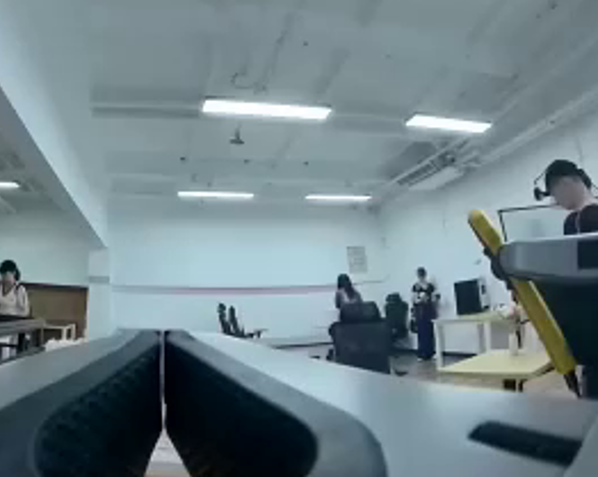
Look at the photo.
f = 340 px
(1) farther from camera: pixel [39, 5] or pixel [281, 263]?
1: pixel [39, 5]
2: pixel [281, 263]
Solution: 2
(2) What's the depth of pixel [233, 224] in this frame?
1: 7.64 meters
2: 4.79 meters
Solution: 1
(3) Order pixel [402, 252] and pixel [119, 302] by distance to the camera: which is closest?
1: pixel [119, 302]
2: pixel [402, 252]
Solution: 1
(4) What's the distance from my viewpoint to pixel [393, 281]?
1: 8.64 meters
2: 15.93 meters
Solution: 1
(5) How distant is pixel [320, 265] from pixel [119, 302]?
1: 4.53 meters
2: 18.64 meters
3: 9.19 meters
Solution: 1
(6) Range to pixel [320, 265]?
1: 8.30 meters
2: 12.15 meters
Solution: 1
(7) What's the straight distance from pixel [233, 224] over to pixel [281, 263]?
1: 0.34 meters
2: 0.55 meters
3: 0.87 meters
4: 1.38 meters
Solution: 4
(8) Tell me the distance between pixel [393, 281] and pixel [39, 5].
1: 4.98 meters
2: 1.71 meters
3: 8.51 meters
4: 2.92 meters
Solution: 3
